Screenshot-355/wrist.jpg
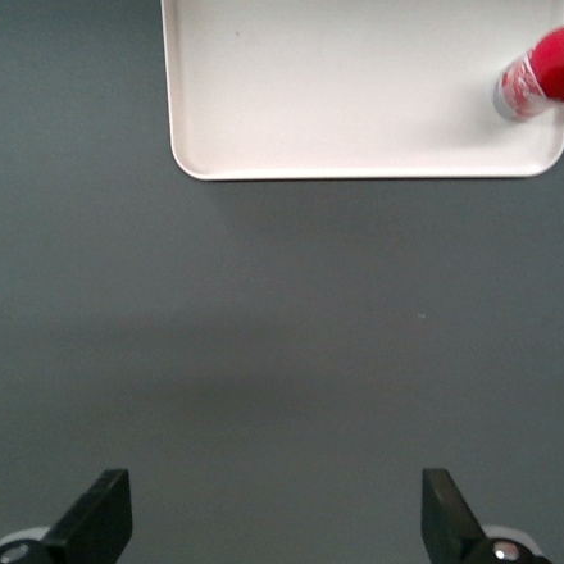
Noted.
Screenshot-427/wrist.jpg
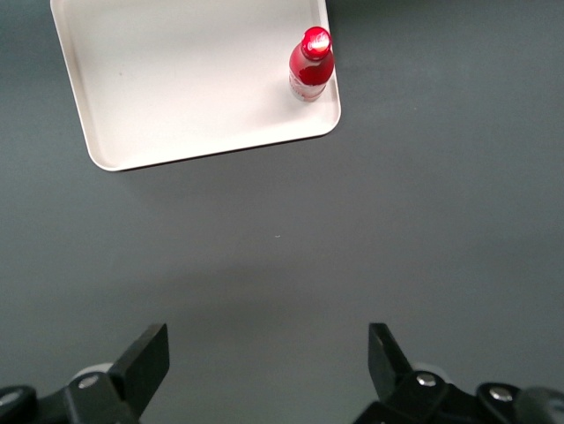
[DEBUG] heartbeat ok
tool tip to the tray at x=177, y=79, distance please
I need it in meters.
0.444

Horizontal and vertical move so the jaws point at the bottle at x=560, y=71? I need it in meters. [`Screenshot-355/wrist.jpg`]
0.187 right / 0.192 up

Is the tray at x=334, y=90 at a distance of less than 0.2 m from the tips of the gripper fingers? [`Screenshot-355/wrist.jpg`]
no

